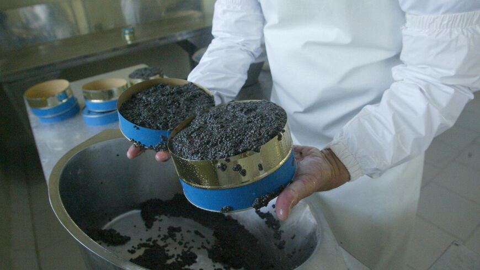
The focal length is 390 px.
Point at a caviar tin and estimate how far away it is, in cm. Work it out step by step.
Location: (230, 181)
Endpoints: (181, 183), (296, 165)
Apparent span = sqrt((296 - 181)^2 + (183 - 165)^2) = 116 px
Real span ≈ 15.6 cm
Distance from the camera = focal length * real span / apparent span = 390 * 15.6 / 116 = 52.4 cm
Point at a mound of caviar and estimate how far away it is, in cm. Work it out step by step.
Location: (229, 130)
Endpoints: (171, 149), (286, 114)
Apparent span = sqrt((286 - 171)^2 + (149 - 114)^2) = 120 px
Real span ≈ 17.2 cm
Distance from the camera = focal length * real span / apparent span = 390 * 17.2 / 120 = 55.9 cm
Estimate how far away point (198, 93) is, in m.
0.71
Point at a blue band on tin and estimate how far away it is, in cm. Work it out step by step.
Location: (241, 192)
Endpoints: (190, 202), (294, 174)
Apparent span = sqrt((294 - 190)^2 + (202 - 174)^2) = 108 px
Real span ≈ 14.7 cm
Distance from the camera = focal length * real span / apparent span = 390 * 14.7 / 108 = 53.1 cm
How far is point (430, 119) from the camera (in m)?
0.61
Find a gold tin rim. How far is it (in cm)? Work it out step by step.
Location: (245, 159)
Endpoints: (177, 170), (291, 153)
Apparent span = sqrt((291 - 177)^2 + (170 - 153)^2) = 115 px
Real span ≈ 15.1 cm
Distance from the camera = focal length * real span / apparent span = 390 * 15.1 / 115 = 51.2 cm
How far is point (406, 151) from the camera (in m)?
0.63
